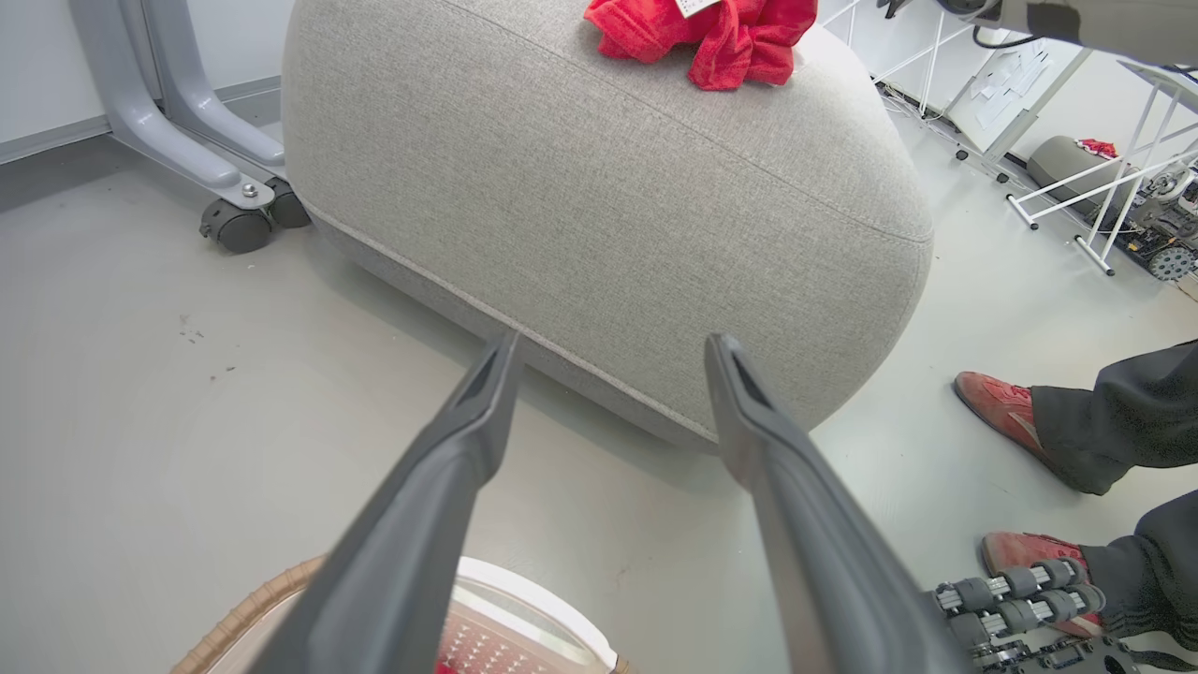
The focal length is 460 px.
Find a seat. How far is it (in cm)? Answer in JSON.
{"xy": [600, 187], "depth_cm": 31.1}
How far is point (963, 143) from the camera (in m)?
2.348
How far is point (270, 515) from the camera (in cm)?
34.6
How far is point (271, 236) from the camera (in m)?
0.524
